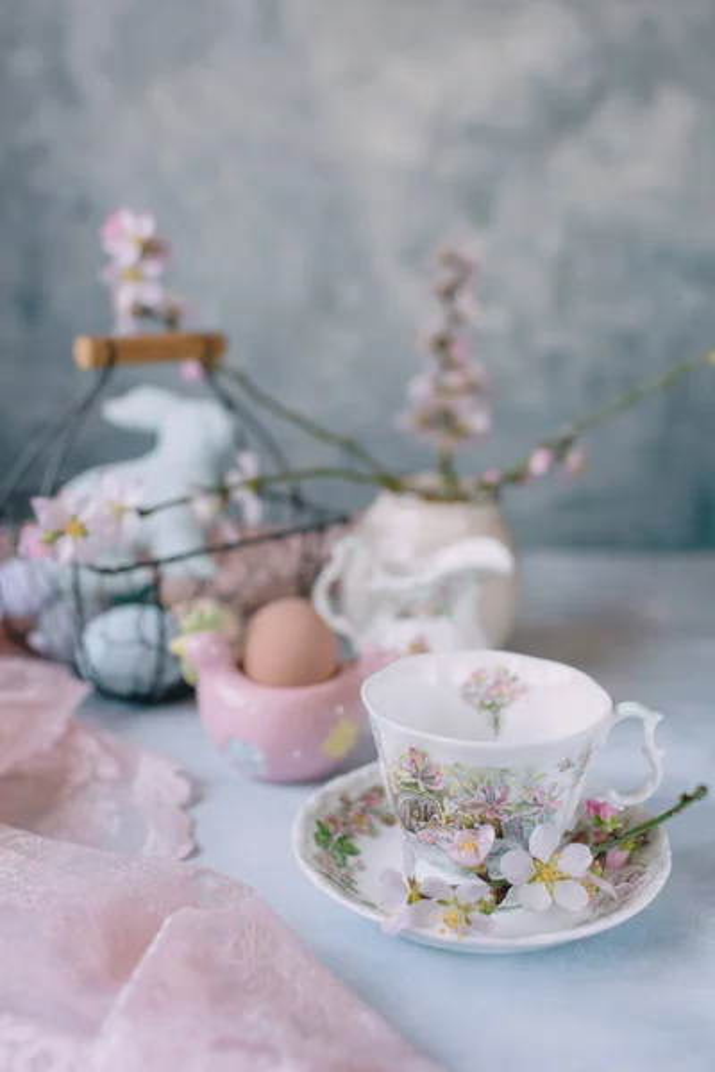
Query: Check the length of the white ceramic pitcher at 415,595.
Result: 9.7cm
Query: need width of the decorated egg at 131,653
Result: 4.8cm
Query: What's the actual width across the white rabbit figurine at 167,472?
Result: 9.5cm
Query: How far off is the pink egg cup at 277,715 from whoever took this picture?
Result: 79.2cm
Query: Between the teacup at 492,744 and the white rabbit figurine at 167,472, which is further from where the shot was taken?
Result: The white rabbit figurine
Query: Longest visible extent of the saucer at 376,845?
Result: 13.9cm
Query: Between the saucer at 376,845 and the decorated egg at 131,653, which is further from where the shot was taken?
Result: The decorated egg
